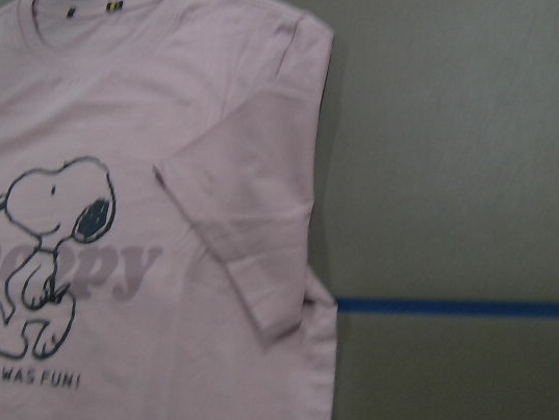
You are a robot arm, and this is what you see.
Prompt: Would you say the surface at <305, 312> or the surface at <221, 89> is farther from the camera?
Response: the surface at <221, 89>

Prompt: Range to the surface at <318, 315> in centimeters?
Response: 33.1 cm

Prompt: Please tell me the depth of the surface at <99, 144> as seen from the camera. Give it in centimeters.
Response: 42.7 cm

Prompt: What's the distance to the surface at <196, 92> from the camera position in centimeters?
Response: 41.8 cm

